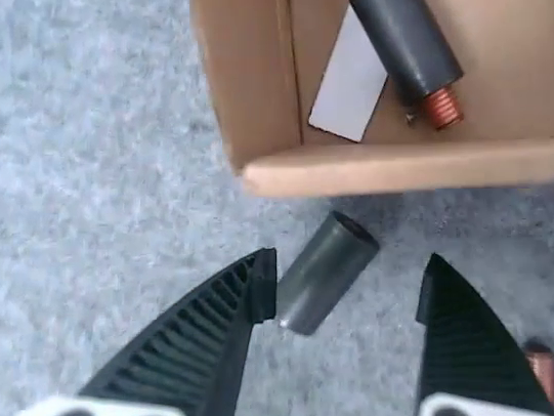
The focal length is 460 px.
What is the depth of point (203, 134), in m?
0.15
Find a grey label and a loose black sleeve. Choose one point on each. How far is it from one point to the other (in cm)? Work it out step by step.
Grey label: pixel (349, 81), depth ≈ 14.0 cm
Loose black sleeve: pixel (326, 259), depth ≈ 13.2 cm
Offset across the image ≈ 5.3 cm
Depth offset = 14.0 - 13.2 = 0.8 cm
Straight-line distance = √(offset across the image² + depth offset²) = √(5.3² + 0.8²) = 5.4 cm
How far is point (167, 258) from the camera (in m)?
0.15
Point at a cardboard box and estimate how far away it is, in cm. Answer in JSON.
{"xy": [437, 165], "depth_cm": 7.5}
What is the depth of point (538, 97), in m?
0.14
